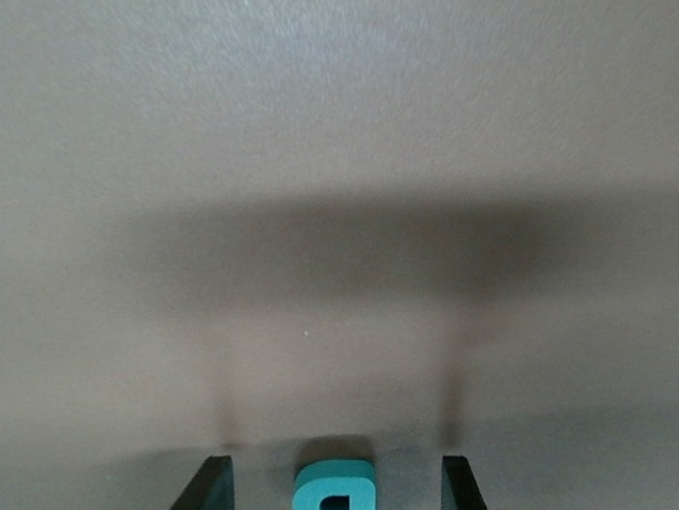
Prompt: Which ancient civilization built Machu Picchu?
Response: Machu Picchu was built by the Inca in the 15th century.

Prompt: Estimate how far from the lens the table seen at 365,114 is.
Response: 13.3 cm

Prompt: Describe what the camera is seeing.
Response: The camera is looking at a mostly bare, plain greyish-beige surface with a wide, soft shadow across it. At the bottom edge, a teal object with a rounded top is partly in view between the two dark tips of the gripper.

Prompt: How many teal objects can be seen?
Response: Just one

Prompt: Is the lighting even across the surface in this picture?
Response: No, the top is brighter with a soft glare, while blurry shadows darken the middle and bottom.

